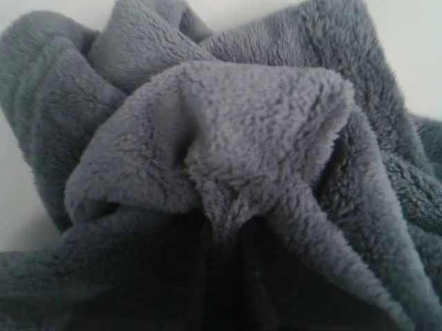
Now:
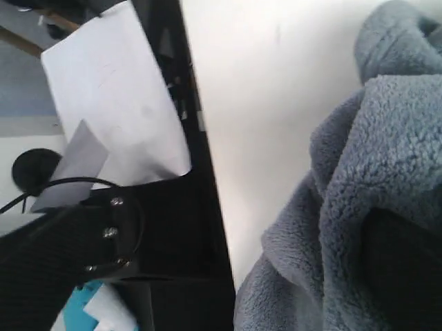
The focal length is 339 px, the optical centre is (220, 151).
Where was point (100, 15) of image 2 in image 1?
out of view
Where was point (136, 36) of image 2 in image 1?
out of view
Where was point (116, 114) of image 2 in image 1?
out of view
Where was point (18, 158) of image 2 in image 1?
out of view
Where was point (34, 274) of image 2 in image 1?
on the gripper
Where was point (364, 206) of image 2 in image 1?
moved
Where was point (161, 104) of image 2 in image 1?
out of view
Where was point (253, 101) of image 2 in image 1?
out of view
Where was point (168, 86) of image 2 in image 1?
out of view
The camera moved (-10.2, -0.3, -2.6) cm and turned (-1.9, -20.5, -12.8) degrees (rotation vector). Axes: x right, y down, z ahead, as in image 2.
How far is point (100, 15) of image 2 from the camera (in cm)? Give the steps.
Match in image 1: out of view, so can't triangulate
Estimated depth ≈ 35.7 cm
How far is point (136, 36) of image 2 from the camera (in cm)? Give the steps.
Match in image 1: out of view, so can't triangulate
Estimated depth ≈ 34.7 cm
